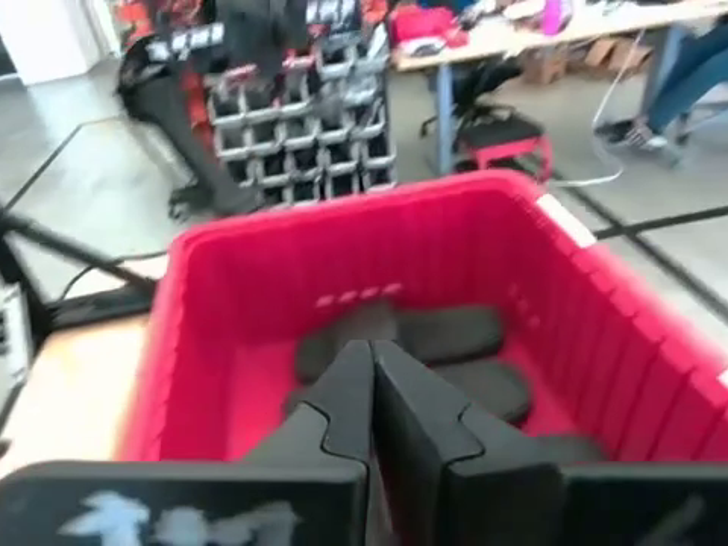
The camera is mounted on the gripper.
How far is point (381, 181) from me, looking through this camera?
2.60 metres.
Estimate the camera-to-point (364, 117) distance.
2.40 metres.
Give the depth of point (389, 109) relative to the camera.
2.44 metres.
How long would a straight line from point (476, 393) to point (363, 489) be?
0.56 metres.
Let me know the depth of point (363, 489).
0.03 metres.
